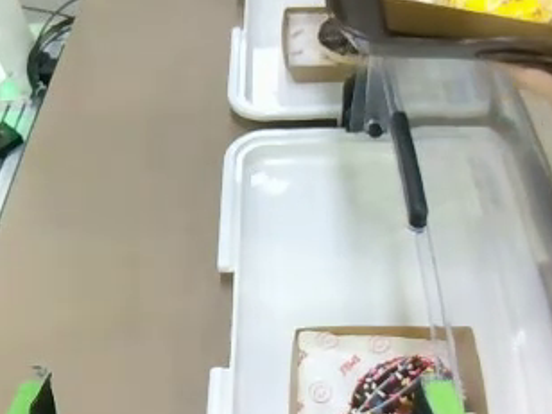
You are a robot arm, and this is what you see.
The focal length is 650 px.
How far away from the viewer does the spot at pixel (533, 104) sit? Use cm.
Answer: approximately 210.5 centimetres
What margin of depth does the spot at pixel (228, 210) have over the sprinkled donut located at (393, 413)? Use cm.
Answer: approximately 15.1 centimetres
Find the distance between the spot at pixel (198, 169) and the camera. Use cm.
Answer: approximately 68.8 centimetres
